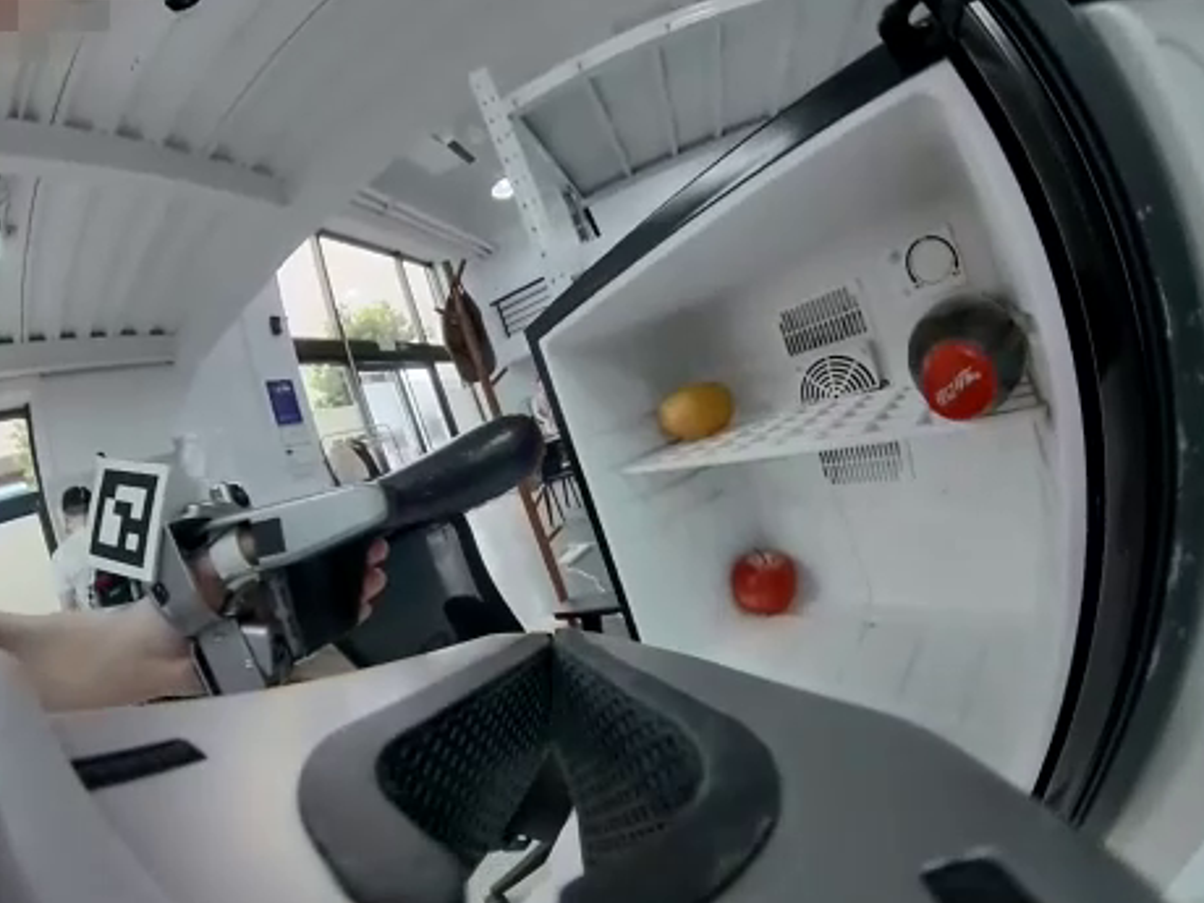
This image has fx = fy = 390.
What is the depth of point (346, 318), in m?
4.397
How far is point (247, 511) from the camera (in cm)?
18.2
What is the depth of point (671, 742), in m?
0.062
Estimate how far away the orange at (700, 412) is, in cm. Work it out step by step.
Real span ≈ 7.9 cm
Opposite edges: (658, 412), (731, 412)
Apparent span = 731 - 658 = 73 px
Distance = focal length * real span / apparent span = 390 * 7.9 / 73 = 42.2 cm
